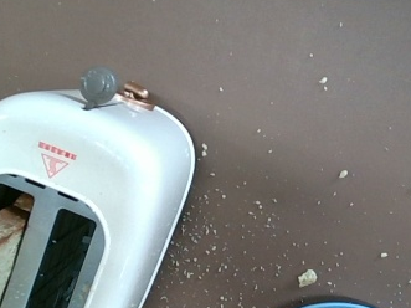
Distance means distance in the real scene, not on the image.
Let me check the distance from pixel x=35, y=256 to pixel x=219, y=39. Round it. 0.24 metres
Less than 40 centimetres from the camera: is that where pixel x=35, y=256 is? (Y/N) Y
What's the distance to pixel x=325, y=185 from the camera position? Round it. 0.44 metres
